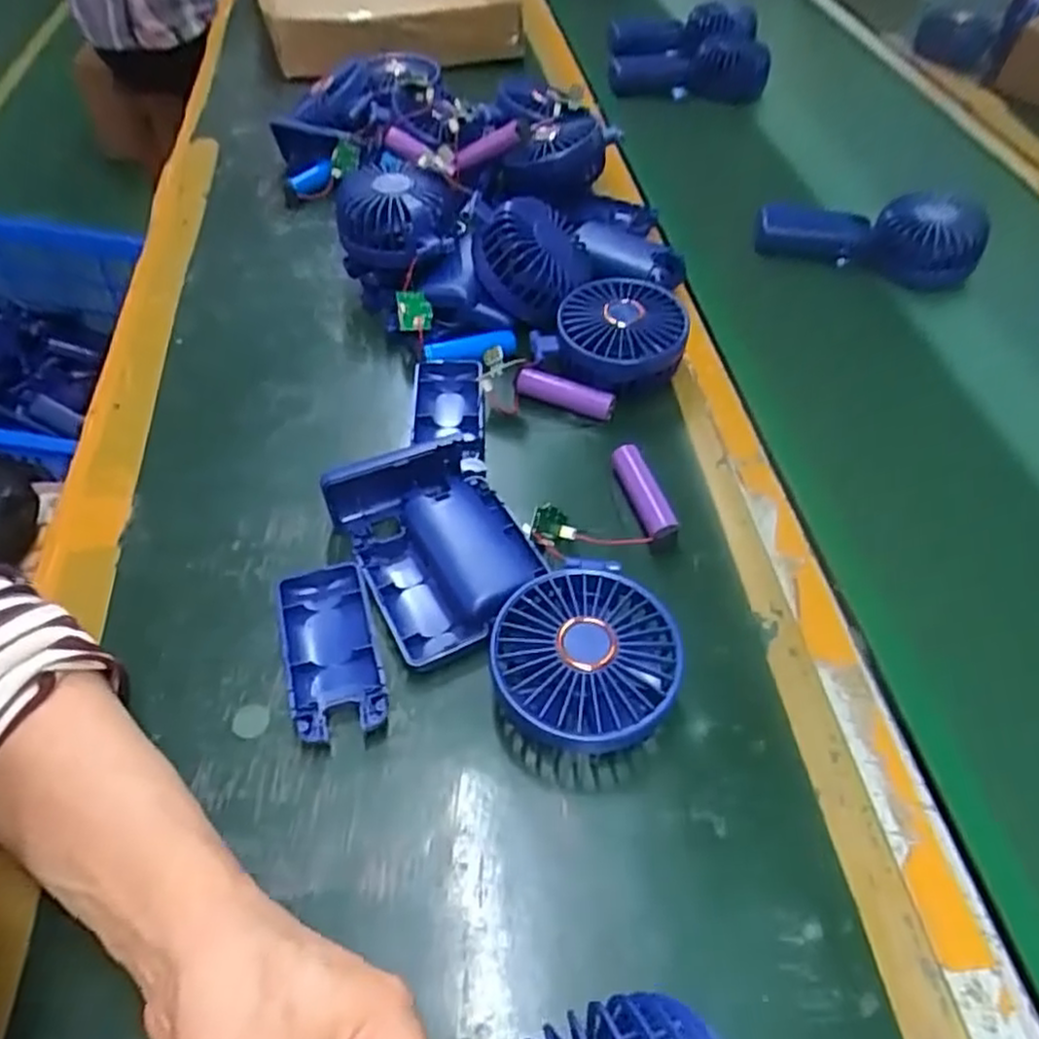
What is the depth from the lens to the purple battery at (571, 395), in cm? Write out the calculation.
Edge pixels: (516, 378), (613, 410)
True size across the line of sight ≈ 6.7 cm
Size in pixels = sqrt((613 - 516)^2 + (410 - 378)^2) = 102 px
Focal length ≈ 720 px
Distance = focal length * true size / size in pixels = 720 * 6.7 / 102 = 47.3 cm
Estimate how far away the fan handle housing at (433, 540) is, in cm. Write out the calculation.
Edge pixels: (379, 455), (477, 644)
True size across the line of sight ≈ 11.6 cm
Size in pixels = sqrt((477 - 379)^2 + (644 - 455)^2) = 213 px
Distance = focal length * true size / size in pixels = 720 * 11.6 / 213 = 39.2 cm
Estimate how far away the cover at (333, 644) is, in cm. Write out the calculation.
Edge pixels: (330, 566), (368, 735)
True size across the line of sight ≈ 8.7 cm
Size in pixels = sqrt((368 - 330)^2 + (735 - 566)^2) = 173 px
Distance = focal length * true size / size in pixels = 720 * 8.7 / 173 = 36.2 cm
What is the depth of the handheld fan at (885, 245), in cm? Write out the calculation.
Edge pixels: (755, 223), (985, 249)
True size across the line of sight ≈ 19.5 cm
Size in pixels = sqrt((985 - 755)^2 + (249 - 223)^2) = 231 px
Distance = focal length * true size / size in pixels = 720 * 19.5 / 231 = 60.8 cm
